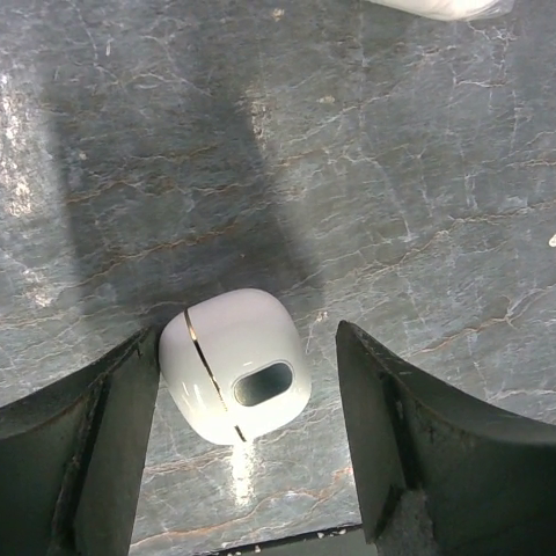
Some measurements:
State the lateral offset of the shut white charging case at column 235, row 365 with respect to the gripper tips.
3 mm left
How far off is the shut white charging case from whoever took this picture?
approx. 129 mm
